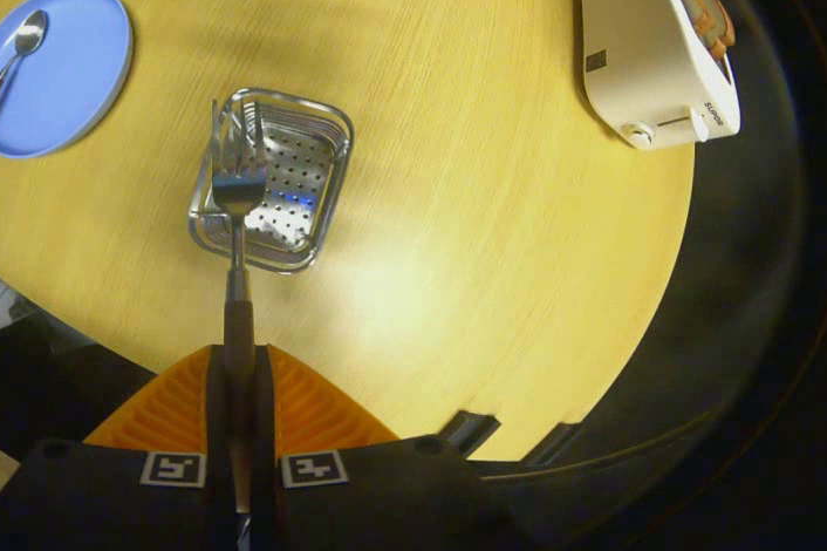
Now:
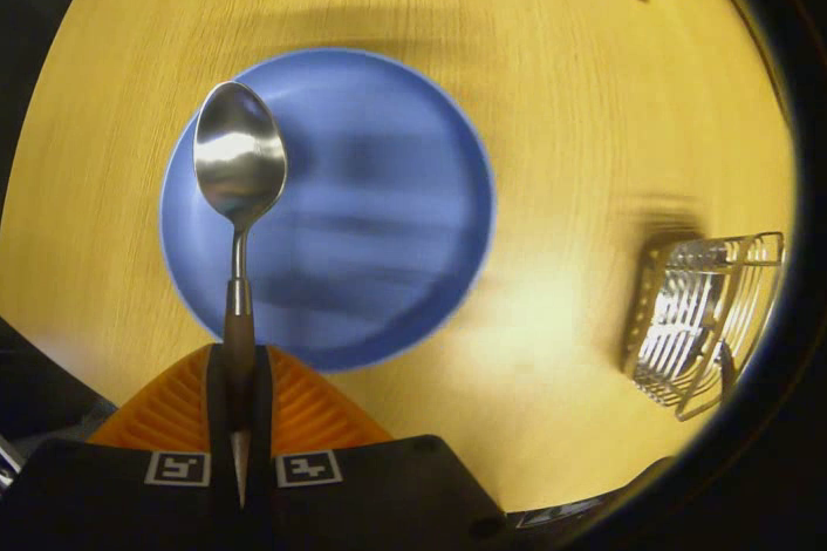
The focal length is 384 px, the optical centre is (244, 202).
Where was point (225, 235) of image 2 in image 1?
out of view
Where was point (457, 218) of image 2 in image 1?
[106, 89]
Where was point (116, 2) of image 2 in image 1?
out of view
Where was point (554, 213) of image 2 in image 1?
[171, 96]
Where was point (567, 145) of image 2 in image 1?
[198, 57]
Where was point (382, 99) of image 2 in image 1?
[99, 21]
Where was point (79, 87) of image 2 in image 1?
out of view
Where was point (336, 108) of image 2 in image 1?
[76, 24]
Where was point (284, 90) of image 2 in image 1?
[55, 12]
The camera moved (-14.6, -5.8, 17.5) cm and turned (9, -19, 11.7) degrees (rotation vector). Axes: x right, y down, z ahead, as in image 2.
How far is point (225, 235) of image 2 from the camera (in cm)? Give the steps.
Same point in image 1: out of view, so can't triangulate
Estimated depth ≈ 26.2 cm
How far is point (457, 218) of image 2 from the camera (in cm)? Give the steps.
Same point in image 1: (106, 89)
Lens distortion: too large to triangulate
Estimated depth ≈ 18.9 cm
